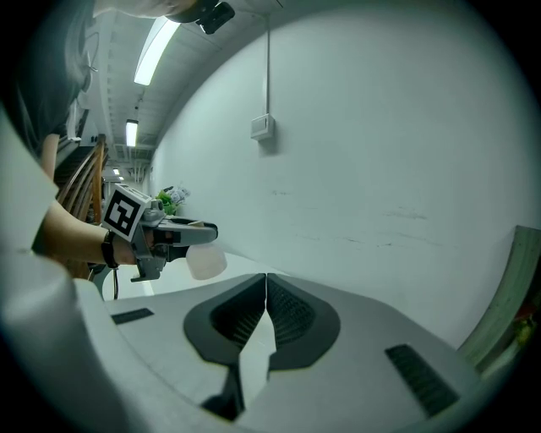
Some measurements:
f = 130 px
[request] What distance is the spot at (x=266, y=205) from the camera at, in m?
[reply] 0.489
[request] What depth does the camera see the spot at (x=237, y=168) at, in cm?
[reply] 56.8
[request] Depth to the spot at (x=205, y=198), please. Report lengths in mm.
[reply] 764
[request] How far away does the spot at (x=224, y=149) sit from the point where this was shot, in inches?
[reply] 24.2
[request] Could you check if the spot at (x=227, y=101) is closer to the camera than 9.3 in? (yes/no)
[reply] No.
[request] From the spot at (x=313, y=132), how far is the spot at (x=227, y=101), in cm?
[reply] 60.0
